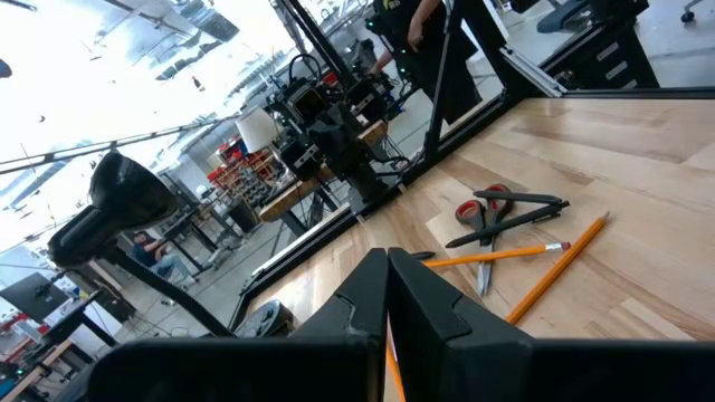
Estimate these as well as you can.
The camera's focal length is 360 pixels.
Quick one: lateral offset from the jaws to the scissors at (480, 217) (centimetres)? Answer in JSON. Positive means right.
Answer:
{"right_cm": 14.4}
To point the jaws dead-on at the pencil at (527, 302), how much should they move horizontally and vertically in the gripper's own frame (centimetres)? Answer in JSON. Positive means right and up.
Answer:
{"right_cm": 13.6, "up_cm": -13.3}
Suppose you drive the end effector forward by 10 cm. Would you still come up short of the pencil at (527, 302)? Answer in JSON.
Answer:
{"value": true}
